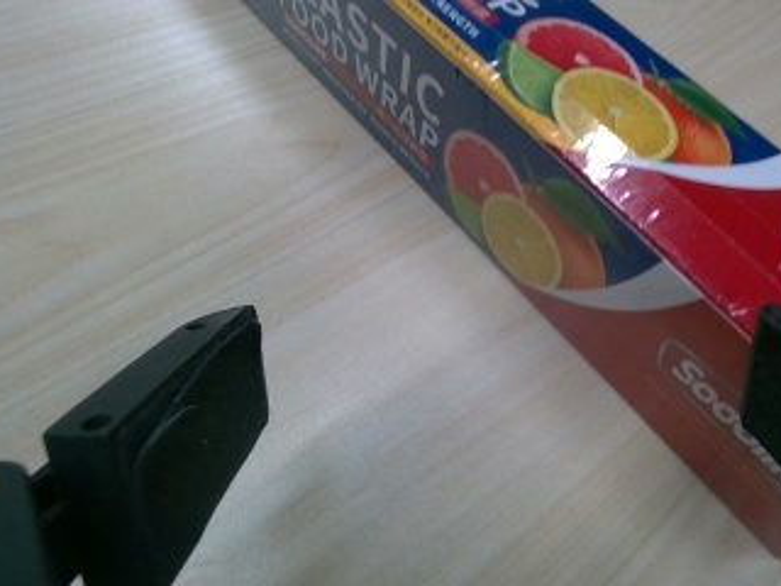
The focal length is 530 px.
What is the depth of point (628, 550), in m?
0.137
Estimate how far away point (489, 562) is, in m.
0.131
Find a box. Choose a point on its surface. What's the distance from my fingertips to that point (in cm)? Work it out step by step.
Where the fingertips would meet: pixel (496, 328), depth ≈ 11.4 cm
Box: pixel (655, 225), depth ≈ 11.6 cm
Ahead = object depth - fingertip depth = 11.6 - 11.4 = 0.2 cm
Right of the fingertips ≈ 3.5 cm
Down from the fingertips ≈ -2.2 cm
Distance = √(ahead² + right² + down²) = √(0.2² + 3.5² + (-2.2)²) = 4.1 cm
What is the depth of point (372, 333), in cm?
15.5
